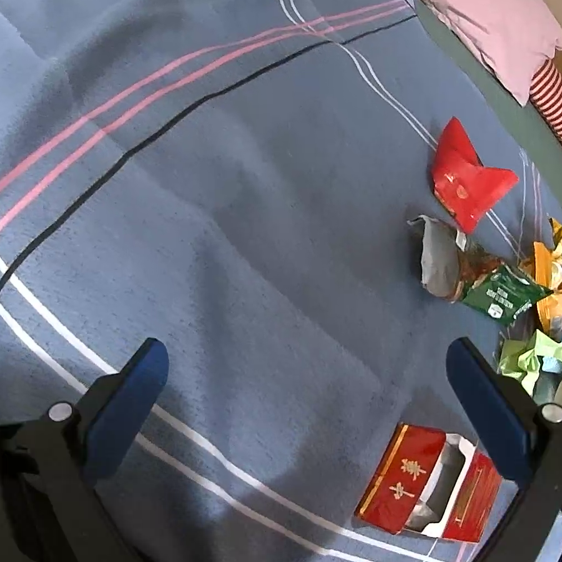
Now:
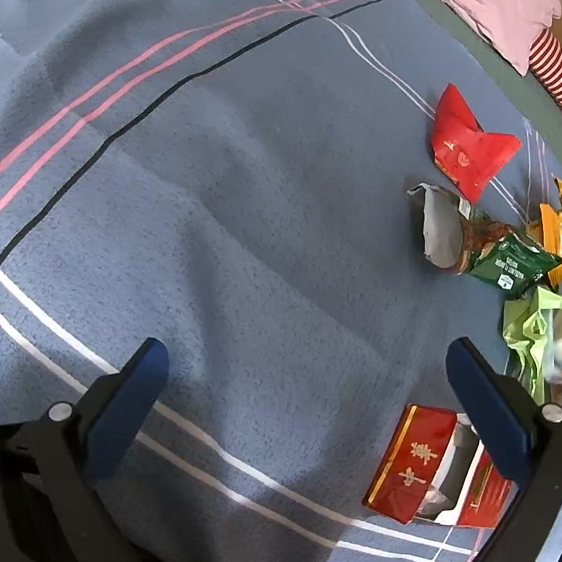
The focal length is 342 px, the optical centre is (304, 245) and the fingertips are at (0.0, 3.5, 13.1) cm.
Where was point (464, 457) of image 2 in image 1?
[450, 475]
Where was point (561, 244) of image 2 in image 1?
[552, 281]
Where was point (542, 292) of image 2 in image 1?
[539, 337]
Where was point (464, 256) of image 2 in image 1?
[458, 286]
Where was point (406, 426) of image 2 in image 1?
[398, 444]
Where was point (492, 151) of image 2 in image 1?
[490, 185]
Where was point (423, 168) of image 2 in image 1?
[423, 198]
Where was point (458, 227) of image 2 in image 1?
[455, 258]
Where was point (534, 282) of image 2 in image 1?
[523, 313]
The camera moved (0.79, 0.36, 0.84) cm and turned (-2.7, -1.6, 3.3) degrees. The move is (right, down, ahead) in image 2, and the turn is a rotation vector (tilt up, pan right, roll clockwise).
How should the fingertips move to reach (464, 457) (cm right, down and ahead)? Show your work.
Same point in image 1: (450, 475)
Lens distortion: too large to triangulate
Estimated depth ≈ 12.0 cm
Right of the camera ≈ 7.2 cm
Down from the camera ≈ 9.5 cm
Offset = (right, down, depth) - fingertips = (7.2, 9.5, 12.0) - (0.0, 3.5, 13.1) = (7.2, 6.0, -1.1) cm
Between the fingers? no
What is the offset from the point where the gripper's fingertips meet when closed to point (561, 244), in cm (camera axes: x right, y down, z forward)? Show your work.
Same point in image 1: (552, 281)
Lens distortion: too large to triangulate
Estimated depth ≈ 23.9 cm
Right of the camera ≈ 22.7 cm
Down from the camera ≈ -0.1 cm
Offset = (right, down, depth) - fingertips = (22.7, -0.1, 23.9) - (0.0, 3.5, 13.1) = (22.7, -3.6, 10.8) cm
Between the fingers? no
